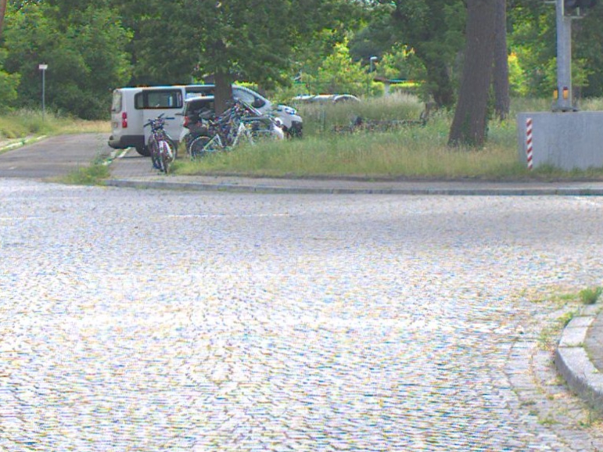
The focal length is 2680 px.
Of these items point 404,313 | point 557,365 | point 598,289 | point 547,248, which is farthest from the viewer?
point 547,248

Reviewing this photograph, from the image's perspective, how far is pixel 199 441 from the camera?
1177 centimetres

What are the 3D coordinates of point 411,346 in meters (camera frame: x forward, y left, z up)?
(16.28, -0.67, -0.73)

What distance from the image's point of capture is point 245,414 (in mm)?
12777

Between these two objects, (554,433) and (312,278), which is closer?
(554,433)

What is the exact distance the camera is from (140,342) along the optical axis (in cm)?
1620

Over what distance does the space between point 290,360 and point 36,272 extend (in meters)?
7.40

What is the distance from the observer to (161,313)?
18.3 meters

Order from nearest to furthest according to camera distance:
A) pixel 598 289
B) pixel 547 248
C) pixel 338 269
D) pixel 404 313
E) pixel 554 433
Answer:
pixel 554 433, pixel 404 313, pixel 598 289, pixel 338 269, pixel 547 248

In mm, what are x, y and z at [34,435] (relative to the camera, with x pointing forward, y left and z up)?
(11981, 1192, -930)

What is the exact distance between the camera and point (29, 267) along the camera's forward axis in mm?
23166

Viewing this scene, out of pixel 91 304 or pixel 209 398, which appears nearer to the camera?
pixel 209 398

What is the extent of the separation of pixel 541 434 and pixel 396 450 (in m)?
1.06

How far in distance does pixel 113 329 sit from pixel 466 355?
246 cm

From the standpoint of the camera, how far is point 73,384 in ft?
45.7

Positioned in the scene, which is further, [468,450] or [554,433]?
[554,433]

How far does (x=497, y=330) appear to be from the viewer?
17668mm

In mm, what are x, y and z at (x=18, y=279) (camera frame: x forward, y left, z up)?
(21568, 2281, -427)

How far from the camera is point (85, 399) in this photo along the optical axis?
13.4 meters

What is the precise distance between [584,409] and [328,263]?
10.2m

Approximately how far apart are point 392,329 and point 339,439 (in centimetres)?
549

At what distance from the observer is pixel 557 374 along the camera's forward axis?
49.1 feet

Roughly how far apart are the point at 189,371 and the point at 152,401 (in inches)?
54.1
